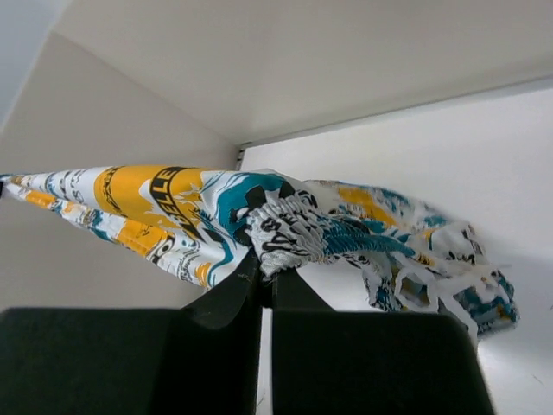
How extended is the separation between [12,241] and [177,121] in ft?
1.586

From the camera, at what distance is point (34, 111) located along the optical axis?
696 mm

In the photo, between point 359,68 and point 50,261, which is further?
point 50,261

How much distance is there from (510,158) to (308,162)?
0.430 meters

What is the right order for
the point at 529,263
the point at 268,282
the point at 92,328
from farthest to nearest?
the point at 529,263, the point at 268,282, the point at 92,328

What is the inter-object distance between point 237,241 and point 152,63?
2.465ft

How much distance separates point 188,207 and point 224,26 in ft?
1.793

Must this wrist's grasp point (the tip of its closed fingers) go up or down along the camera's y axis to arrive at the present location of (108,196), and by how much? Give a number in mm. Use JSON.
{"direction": "up", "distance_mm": 24}

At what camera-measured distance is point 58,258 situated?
28.54 inches

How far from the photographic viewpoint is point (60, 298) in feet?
2.382

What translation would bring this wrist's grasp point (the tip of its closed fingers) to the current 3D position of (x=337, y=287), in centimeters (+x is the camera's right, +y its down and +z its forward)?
(10.9, 14.1, 51.2)

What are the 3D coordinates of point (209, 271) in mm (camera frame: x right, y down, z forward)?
(-37, 33, 170)

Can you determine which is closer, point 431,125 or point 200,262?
point 200,262

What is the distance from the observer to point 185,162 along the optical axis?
96.9 centimetres

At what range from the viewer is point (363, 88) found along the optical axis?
691 millimetres

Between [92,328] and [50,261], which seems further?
[50,261]

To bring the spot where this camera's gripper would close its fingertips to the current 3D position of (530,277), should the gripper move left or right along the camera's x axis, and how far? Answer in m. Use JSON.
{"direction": "right", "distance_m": 0.360}

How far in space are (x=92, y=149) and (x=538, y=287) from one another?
0.895 m

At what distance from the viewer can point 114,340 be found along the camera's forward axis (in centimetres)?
3.2

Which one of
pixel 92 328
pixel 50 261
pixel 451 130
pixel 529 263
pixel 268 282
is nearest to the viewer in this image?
pixel 92 328

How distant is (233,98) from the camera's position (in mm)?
823

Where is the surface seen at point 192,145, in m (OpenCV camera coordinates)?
(-0.268, -0.173, 0.987)

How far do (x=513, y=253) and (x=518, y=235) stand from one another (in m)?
0.029

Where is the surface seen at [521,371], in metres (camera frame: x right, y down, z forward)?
(0.322, 0.226, 0.455)

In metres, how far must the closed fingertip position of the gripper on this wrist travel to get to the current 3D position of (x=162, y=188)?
0.063

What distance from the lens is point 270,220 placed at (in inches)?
4.92

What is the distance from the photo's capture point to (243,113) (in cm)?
89.2
